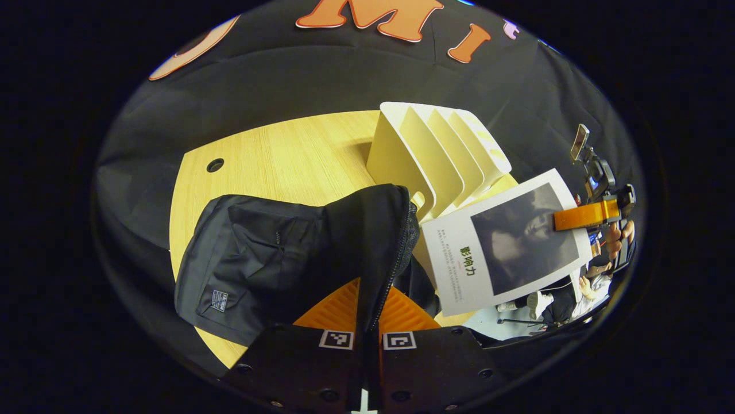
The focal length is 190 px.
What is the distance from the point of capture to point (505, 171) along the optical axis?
1.333 feet

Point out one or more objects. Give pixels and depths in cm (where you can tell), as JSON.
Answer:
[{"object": "cream bookshelf", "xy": [436, 156], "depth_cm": 34.9}, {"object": "black schoolbag", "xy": [258, 259], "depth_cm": 26.3}, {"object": "wooden table", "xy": [287, 156], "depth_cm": 44.8}, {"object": "white book", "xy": [505, 248]}]

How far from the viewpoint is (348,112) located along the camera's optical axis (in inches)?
24.34

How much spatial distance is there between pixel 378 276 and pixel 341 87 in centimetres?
62.2

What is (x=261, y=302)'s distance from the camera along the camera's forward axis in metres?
0.22

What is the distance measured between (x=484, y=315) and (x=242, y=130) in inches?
80.77

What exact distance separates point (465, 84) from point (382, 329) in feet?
3.13

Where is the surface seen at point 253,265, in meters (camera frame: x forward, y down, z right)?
(0.252, 0.102, -0.187)

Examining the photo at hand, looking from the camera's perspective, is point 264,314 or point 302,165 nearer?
point 264,314

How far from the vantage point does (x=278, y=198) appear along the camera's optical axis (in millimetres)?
377

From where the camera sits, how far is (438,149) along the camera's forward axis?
1.113 ft

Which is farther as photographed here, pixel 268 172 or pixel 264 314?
pixel 268 172

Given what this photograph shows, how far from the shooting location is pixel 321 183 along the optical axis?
0.42m

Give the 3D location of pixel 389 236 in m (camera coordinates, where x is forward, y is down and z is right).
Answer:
(0.129, 0.020, 0.016)

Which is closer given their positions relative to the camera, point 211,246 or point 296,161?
point 211,246

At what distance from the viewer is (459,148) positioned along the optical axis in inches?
14.91

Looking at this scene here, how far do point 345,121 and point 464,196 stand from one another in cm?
48.4

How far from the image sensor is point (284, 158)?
44.3cm
